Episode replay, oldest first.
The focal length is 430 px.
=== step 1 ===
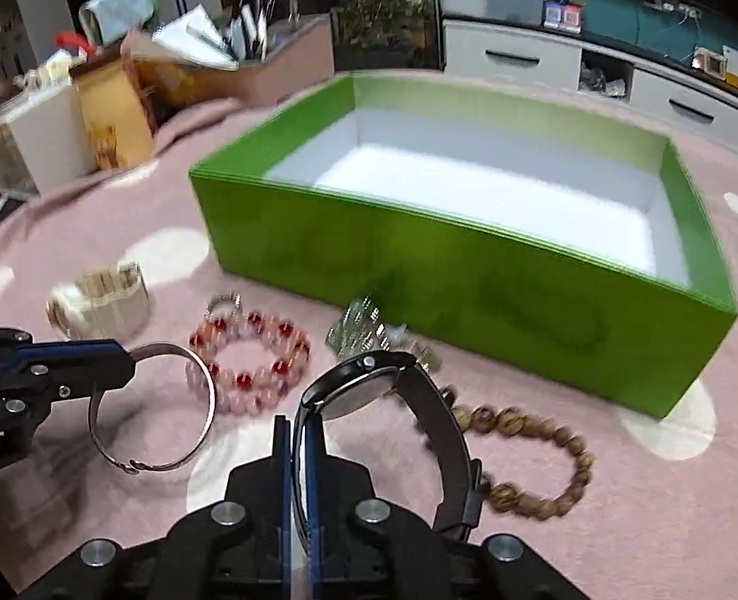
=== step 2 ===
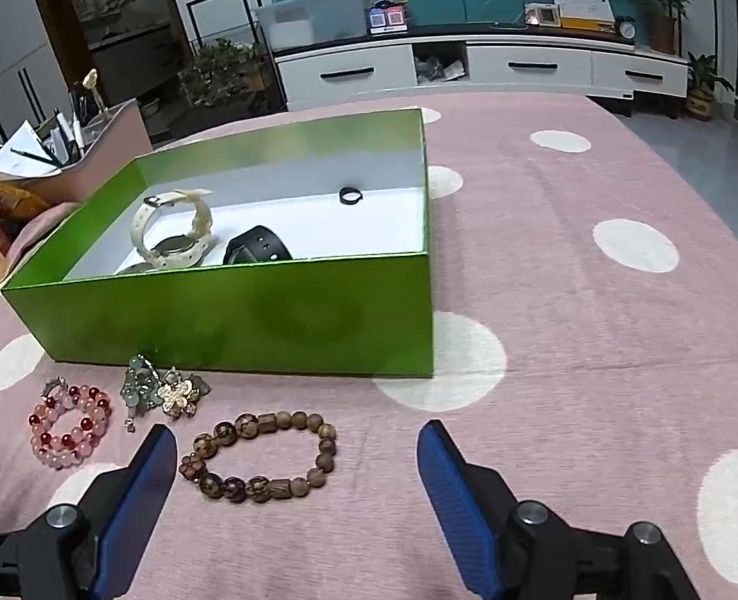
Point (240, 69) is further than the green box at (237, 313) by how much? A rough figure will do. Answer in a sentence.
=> Taking the green box at (237, 313) as the reference, point (240, 69) is farther away by 161 cm.
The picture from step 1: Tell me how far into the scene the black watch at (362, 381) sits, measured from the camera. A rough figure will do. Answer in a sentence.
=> The camera's distance to the black watch at (362, 381) comes out to 12 cm.
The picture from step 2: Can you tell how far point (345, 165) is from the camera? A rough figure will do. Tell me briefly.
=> In camera coordinates, point (345, 165) has a depth of 35 cm.
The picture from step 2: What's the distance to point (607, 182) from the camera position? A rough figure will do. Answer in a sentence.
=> Seen from the camera, point (607, 182) lies at a depth of 34 cm.
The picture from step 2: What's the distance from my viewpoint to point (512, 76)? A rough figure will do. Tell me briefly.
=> The distance from the camera to point (512, 76) is 165 cm.
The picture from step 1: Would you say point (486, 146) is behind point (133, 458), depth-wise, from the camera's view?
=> yep
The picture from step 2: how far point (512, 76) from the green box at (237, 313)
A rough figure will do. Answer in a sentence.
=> The estimated distance from the green box at (237, 313) to point (512, 76) is 190 cm.
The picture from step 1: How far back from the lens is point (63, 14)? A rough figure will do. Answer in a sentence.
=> Seen from the camera, point (63, 14) lies at a depth of 232 cm.
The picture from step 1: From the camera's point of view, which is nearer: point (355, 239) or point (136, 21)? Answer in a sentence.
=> Checking point (355, 239) against point (136, 21), the one with less depth is point (355, 239).
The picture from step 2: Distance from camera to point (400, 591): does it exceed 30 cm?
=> nope
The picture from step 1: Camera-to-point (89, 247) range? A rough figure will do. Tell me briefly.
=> Measured from the camera, point (89, 247) is 30 cm away.
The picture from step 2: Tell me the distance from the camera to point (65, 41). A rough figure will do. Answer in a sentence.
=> From where the picture was taken, point (65, 41) is about 180 cm away.
